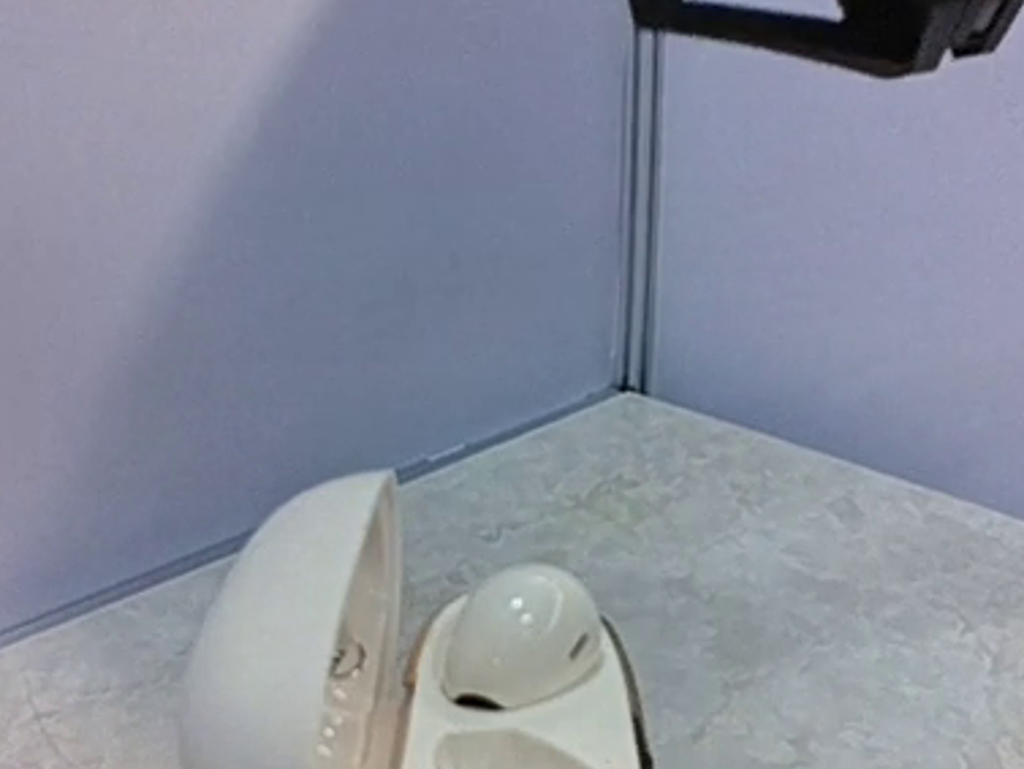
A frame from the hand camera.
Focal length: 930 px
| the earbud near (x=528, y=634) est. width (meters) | 0.015 |
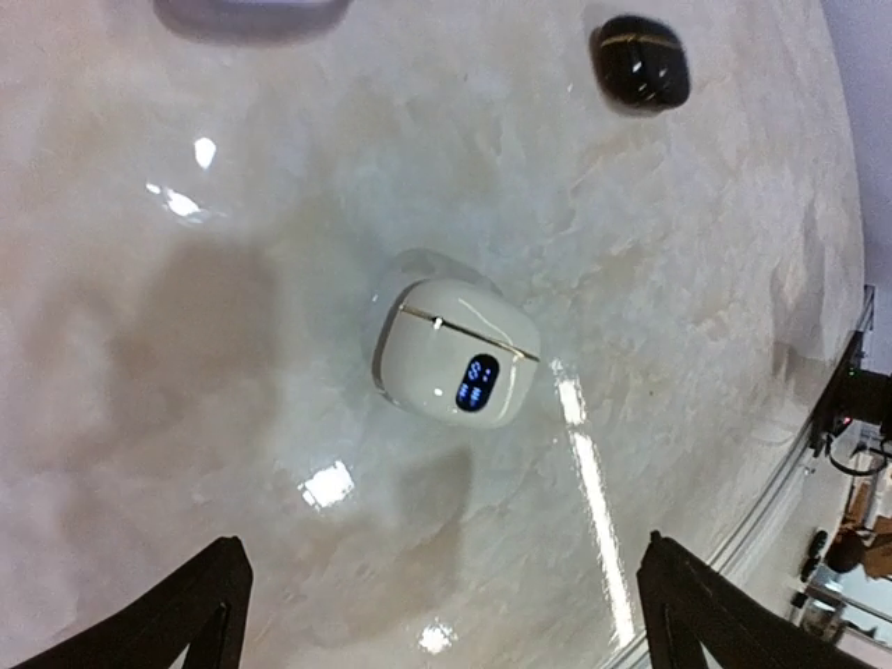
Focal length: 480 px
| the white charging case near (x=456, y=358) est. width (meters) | 0.052 |
